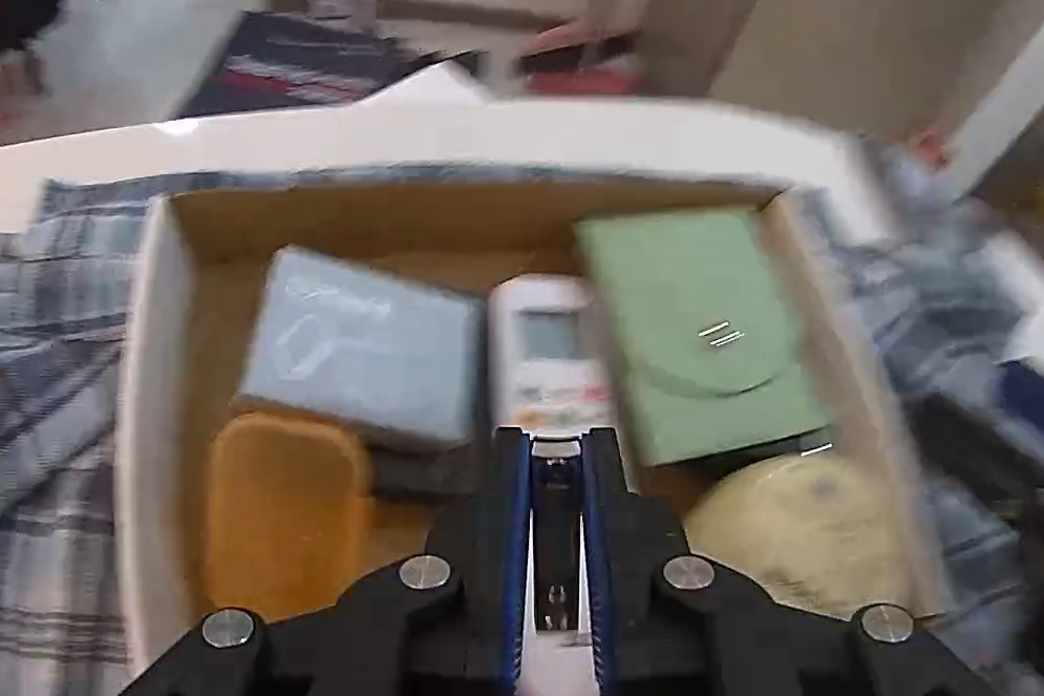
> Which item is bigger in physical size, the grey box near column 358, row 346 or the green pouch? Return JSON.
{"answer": "green pouch"}
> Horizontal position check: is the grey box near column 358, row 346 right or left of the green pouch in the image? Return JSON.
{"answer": "left"}
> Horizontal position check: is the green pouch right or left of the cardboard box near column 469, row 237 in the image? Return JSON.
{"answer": "right"}
